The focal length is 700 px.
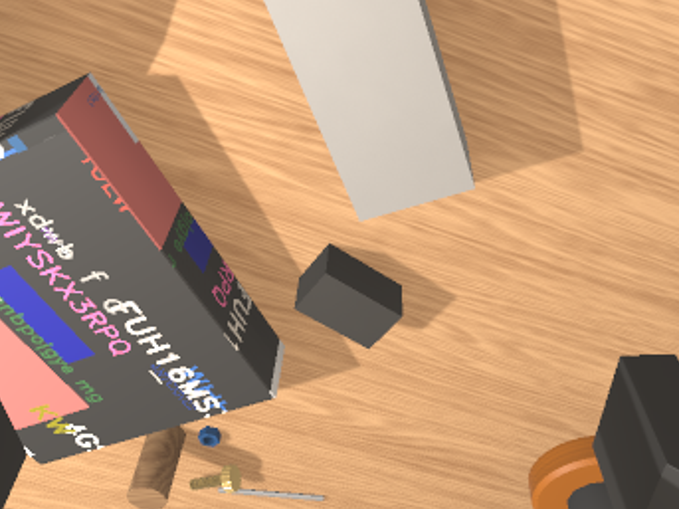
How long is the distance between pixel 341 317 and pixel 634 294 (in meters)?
0.160

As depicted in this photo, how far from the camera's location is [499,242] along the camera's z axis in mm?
360

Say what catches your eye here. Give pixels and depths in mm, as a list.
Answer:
- nut [208,436]: 469 mm
- block [371,64]: 264 mm
- bolt [226,478]: 474 mm
- box [62,280]: 337 mm
- cylinder [157,470]: 432 mm

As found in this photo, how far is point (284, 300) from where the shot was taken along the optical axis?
0.392m

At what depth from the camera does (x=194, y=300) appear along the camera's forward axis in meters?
0.340

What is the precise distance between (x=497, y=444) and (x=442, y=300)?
134mm

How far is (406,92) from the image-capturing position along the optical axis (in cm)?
27.0

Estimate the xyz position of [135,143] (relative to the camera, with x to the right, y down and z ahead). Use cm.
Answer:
(-9.6, -5.2, 33.2)

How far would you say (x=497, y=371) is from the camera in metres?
0.417

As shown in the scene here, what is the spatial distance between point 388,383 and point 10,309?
0.711 ft

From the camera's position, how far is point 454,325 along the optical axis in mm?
397

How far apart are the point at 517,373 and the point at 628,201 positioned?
129 mm

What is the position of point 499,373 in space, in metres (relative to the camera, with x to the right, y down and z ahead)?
(0.097, 0.072, 0.418)

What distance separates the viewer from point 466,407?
0.438 m

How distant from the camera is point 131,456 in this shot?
48.9cm
